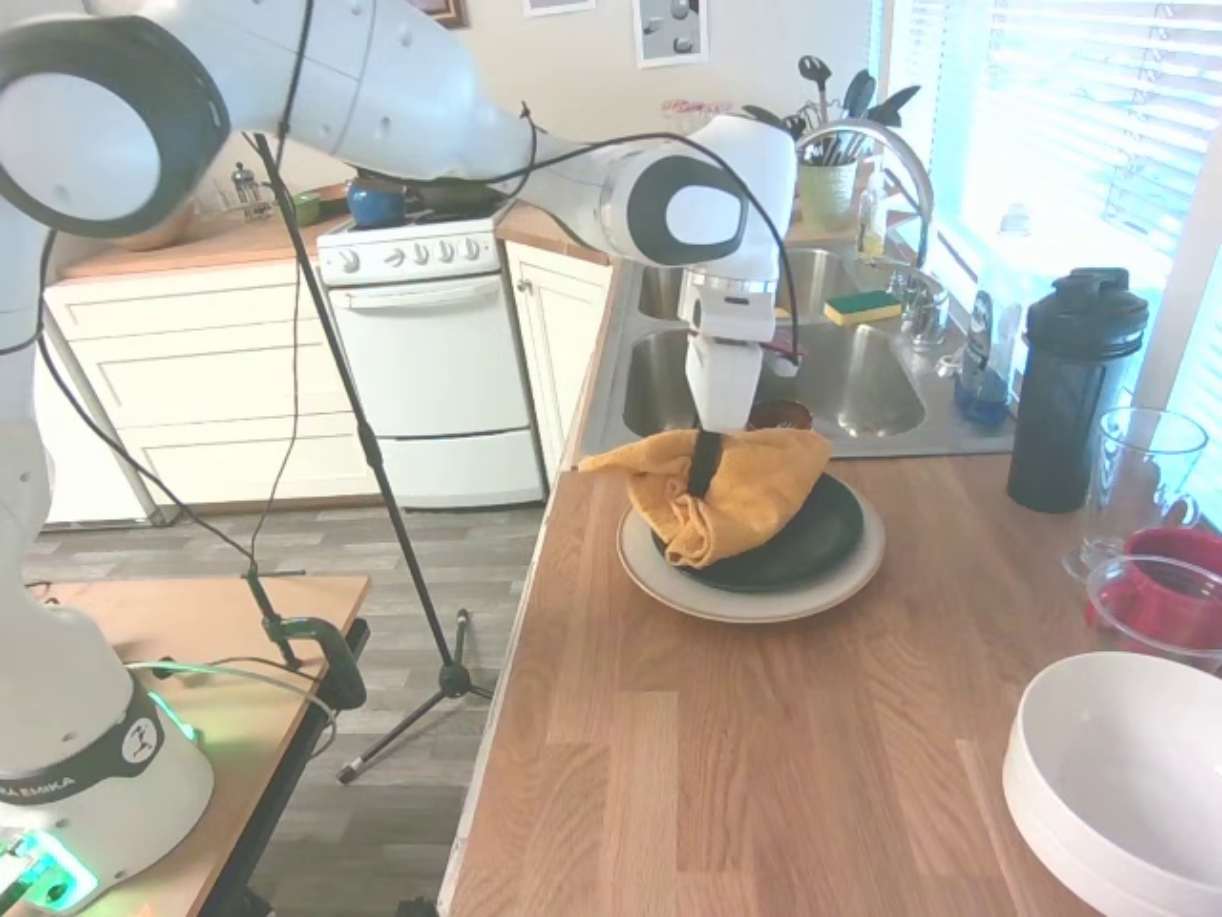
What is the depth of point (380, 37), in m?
0.440
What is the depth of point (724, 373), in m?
0.626
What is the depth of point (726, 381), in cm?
62.7
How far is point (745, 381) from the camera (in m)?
0.627
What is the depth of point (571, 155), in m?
0.653
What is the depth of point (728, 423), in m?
0.638
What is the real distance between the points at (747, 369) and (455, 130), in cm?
29.4
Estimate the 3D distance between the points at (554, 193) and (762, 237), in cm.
18.8
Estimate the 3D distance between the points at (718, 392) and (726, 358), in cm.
3.0
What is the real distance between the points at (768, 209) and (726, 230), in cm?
5.5
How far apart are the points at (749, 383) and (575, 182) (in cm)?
23.6
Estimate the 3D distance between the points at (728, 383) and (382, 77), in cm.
34.2
